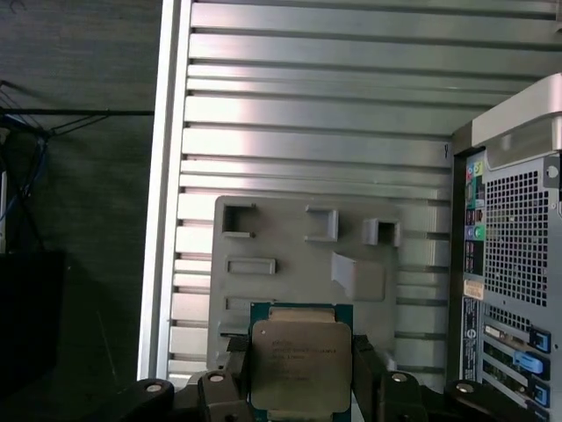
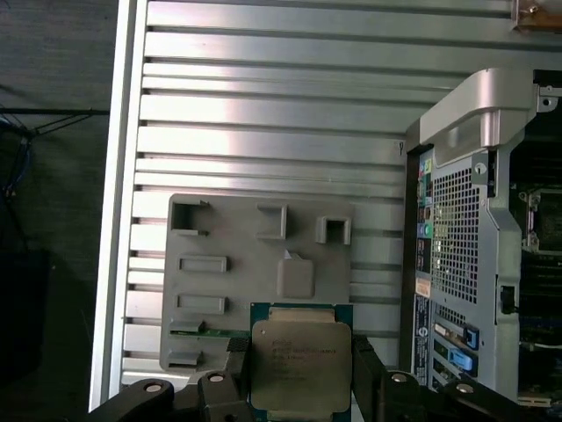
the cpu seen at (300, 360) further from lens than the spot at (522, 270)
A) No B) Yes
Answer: A)
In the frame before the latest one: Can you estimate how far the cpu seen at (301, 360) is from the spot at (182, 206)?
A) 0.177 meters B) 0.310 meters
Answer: B)
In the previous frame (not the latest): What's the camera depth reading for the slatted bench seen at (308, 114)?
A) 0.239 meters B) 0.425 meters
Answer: B)
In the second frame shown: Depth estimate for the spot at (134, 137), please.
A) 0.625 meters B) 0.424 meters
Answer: B)
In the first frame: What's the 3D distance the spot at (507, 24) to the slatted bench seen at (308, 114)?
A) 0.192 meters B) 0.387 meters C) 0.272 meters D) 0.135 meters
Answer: C)
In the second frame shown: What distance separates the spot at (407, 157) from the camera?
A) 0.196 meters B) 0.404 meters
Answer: B)
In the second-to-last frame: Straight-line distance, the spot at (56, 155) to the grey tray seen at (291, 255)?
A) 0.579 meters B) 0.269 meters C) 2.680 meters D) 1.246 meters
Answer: D)
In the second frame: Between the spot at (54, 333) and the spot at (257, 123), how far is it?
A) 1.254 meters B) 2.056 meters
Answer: A)
